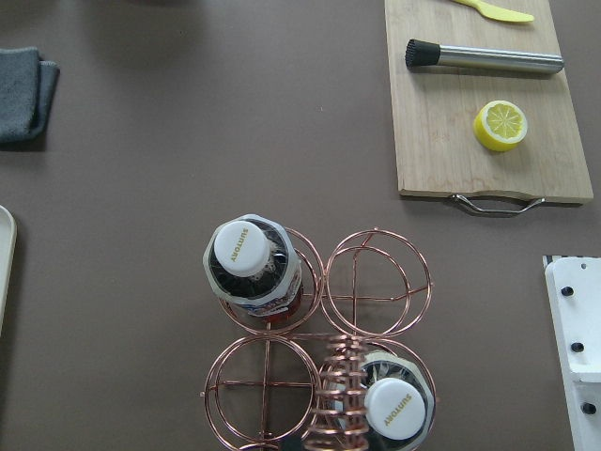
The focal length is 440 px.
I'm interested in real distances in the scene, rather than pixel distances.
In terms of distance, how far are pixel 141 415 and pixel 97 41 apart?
17.00 inches

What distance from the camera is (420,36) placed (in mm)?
574

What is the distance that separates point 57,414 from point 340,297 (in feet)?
0.958

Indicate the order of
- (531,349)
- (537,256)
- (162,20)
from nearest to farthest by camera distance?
(531,349) < (537,256) < (162,20)

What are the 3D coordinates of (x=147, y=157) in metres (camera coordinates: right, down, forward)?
(-0.172, -0.079, 0.491)

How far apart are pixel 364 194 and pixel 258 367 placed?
0.225 m

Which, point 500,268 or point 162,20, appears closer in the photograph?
point 500,268

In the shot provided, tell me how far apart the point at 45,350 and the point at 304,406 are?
256mm

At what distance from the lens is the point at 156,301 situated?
1.459 ft

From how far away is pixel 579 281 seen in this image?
49.1cm

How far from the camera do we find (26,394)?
40.5 cm

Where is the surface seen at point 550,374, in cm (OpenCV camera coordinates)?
(26.8, 15.7, 46.6)

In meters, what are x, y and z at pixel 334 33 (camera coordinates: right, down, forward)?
(0.044, -0.256, 0.573)

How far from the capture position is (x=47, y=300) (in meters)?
0.433

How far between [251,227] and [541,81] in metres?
0.499

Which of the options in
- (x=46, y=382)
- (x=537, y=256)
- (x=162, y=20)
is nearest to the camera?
(x=46, y=382)

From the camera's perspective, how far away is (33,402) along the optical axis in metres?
0.404

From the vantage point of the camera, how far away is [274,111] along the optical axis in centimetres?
52.8

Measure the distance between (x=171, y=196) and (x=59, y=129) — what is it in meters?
0.150

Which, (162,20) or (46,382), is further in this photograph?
(162,20)

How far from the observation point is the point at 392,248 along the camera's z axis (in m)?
0.491

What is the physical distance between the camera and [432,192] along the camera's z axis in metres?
0.501

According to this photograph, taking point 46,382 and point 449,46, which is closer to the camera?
point 46,382
